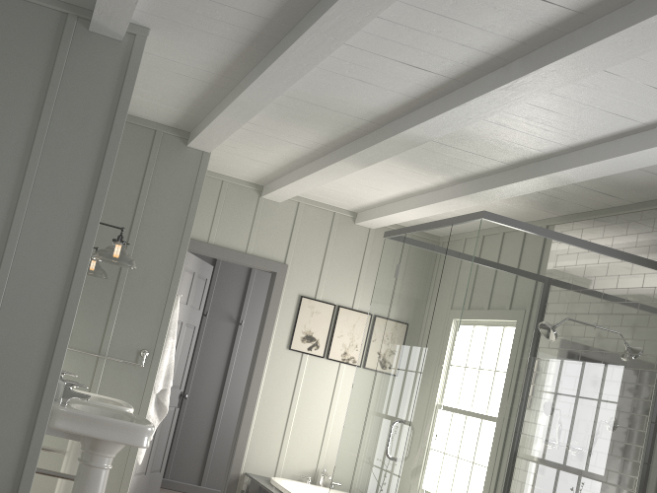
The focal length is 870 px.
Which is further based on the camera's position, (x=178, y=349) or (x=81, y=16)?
(x=178, y=349)

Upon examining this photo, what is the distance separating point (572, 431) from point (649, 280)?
0.92 m

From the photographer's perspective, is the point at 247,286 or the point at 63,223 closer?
the point at 63,223

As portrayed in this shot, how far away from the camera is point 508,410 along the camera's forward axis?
4615 mm

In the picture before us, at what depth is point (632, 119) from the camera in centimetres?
417

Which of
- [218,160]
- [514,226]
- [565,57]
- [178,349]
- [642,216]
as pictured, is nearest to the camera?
[565,57]

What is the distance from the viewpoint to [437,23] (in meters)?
3.54

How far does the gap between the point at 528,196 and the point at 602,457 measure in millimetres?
1788

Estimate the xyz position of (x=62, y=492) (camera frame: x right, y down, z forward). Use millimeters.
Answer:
(-1568, 1462, 4989)

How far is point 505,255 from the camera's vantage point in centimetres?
468

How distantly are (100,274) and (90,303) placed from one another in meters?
0.40

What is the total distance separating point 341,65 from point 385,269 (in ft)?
5.84

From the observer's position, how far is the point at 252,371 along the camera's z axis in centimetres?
713

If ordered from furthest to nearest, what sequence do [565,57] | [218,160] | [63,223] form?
[218,160], [63,223], [565,57]

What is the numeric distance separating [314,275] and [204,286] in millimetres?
1041

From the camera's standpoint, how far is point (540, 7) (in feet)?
10.7

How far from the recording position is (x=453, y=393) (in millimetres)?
4518

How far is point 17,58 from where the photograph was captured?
3968mm

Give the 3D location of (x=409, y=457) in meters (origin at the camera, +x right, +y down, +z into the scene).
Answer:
(0.42, 1.11, 4.66)

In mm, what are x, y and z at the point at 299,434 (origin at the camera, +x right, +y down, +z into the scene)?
(-243, 1551, 7214)

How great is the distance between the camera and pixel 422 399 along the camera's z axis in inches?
185

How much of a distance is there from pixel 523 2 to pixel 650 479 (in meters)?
2.76
